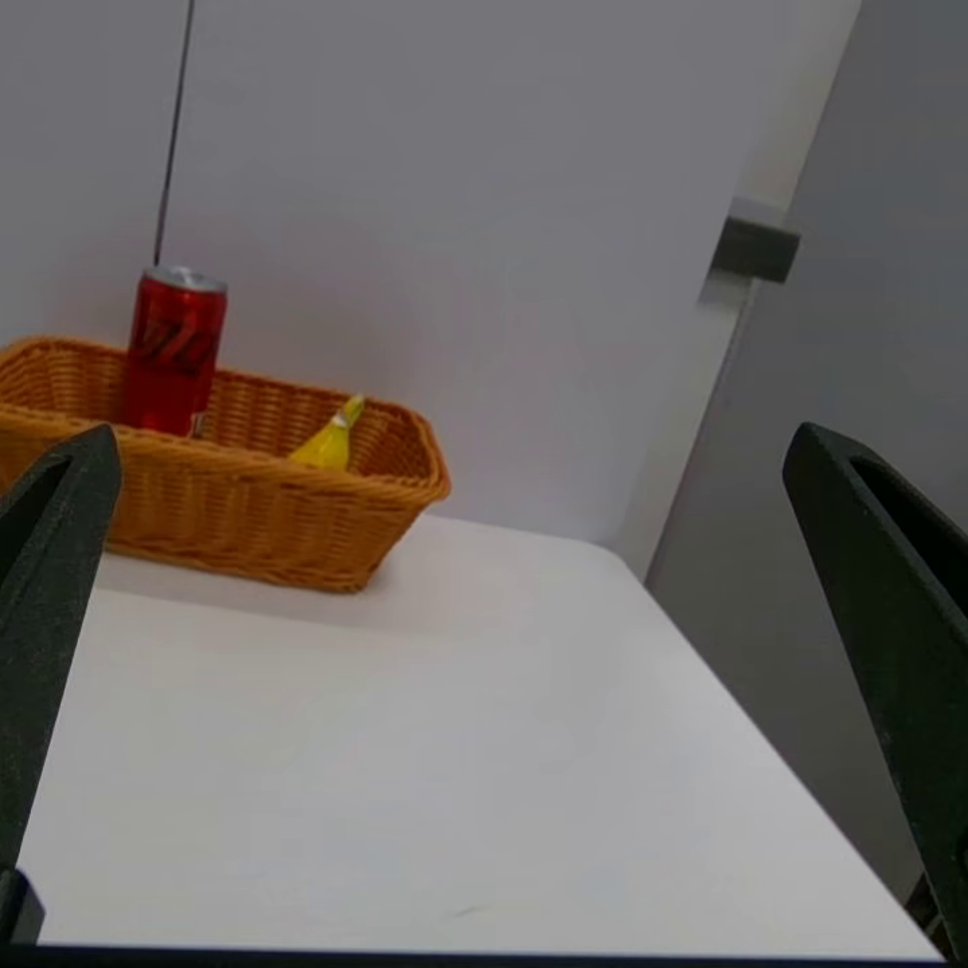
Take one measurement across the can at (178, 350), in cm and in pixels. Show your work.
Physical span ≈ 5.2 cm
Endpoints: (131, 343), (215, 357)
Span in pixels = √((215 − 131)² + (357 − 343)²) = 85 px
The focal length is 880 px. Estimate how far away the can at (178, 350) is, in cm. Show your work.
Depth = focal length × physical span ÷ span in pixels = 880 × 5.2 ÷ 85 = 53.8 cm
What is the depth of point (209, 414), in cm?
64.4
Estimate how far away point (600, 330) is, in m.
0.66
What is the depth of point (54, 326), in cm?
63.2
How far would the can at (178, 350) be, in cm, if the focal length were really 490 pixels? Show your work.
Depth = focal length × physical span ÷ span in pixels = 490 × 5.2 ÷ 85 = 30.0 cm
